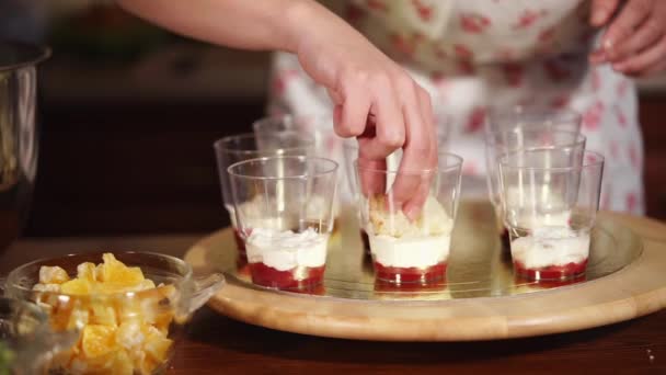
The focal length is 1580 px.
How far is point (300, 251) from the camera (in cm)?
110.3
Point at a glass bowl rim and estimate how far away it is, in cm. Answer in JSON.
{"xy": [25, 290], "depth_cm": 94.9}
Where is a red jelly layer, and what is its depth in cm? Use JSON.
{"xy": [287, 276], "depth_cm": 110.1}
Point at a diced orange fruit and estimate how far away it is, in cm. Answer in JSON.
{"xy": [119, 272], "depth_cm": 97.6}
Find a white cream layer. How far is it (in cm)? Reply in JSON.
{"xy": [286, 248], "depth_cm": 110.2}
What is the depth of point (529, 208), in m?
1.155
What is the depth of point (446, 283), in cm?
110.9
